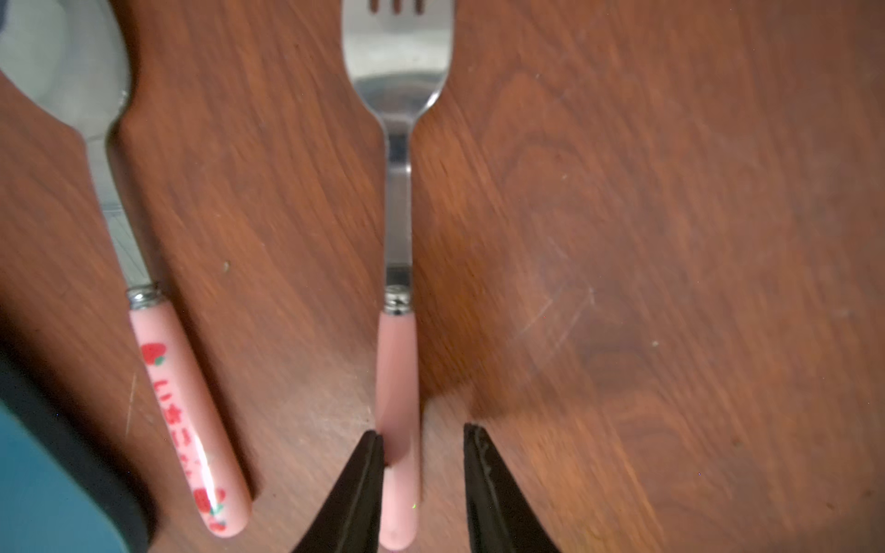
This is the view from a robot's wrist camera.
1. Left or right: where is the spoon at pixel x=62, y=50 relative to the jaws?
Left.
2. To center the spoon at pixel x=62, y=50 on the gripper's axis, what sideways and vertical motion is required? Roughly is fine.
9 cm to the left and 10 cm up.
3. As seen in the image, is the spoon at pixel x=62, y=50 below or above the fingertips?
Above.
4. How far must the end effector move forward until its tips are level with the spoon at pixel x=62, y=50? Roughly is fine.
2 cm.
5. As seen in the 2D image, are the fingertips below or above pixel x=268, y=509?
Above.
